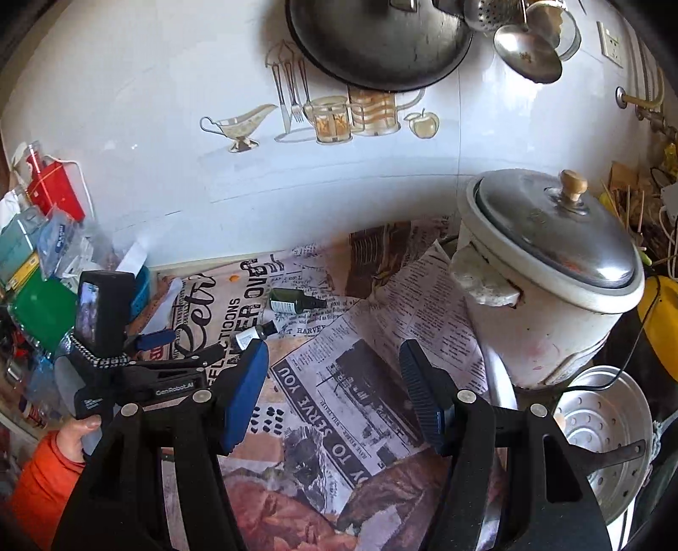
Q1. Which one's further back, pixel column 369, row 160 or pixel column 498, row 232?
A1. pixel column 369, row 160

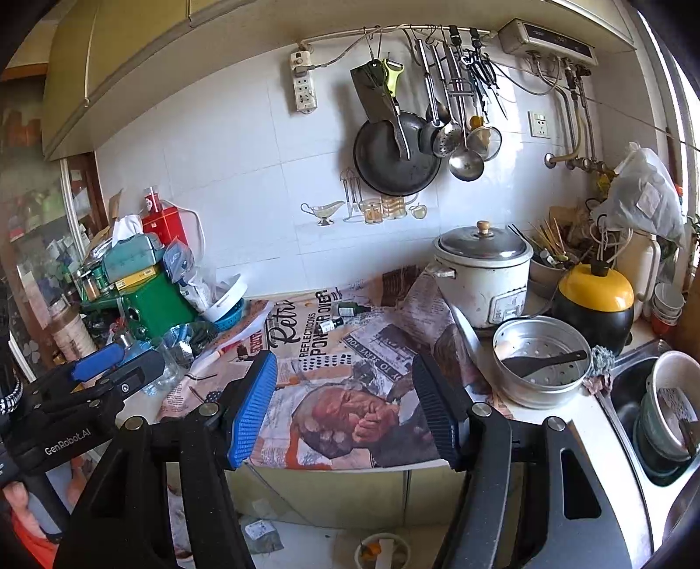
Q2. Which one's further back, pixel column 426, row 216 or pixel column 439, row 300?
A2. pixel column 426, row 216

